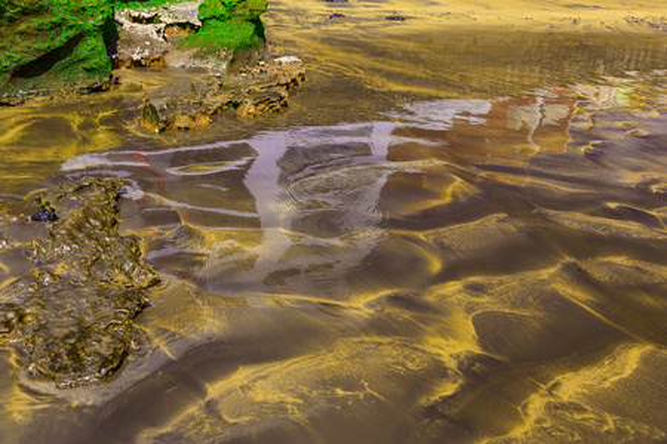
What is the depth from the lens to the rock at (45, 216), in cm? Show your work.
Edges: (30, 216), (58, 217)
Physical size across the line of sight ≈ 14.8 cm
Apparent size = √((58 − 30)² + (217 − 216)²) = 28 px
Focal length ≈ 520 px
Depth = focal length × physical size / apparent size = 520 × 14.8 / 28 = 274.9 cm
